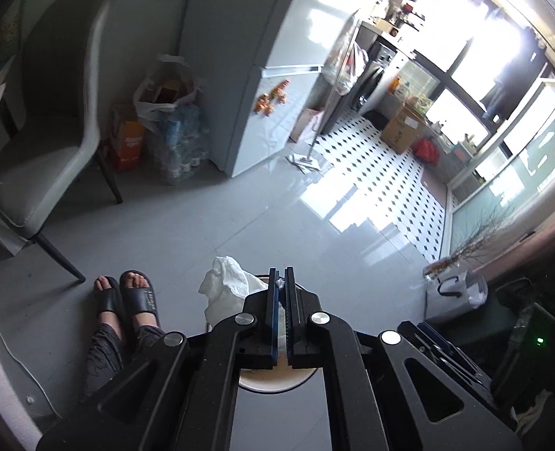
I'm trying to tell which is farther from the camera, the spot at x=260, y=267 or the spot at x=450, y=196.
The spot at x=450, y=196.
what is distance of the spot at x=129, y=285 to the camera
61cm.
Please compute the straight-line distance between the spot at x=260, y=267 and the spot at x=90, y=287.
70cm.
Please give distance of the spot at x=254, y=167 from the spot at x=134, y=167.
63cm.
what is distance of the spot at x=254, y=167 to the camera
119cm.
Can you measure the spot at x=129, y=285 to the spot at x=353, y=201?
125cm.
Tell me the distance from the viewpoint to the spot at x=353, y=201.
134cm.
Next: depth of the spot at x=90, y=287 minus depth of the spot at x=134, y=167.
-31cm.
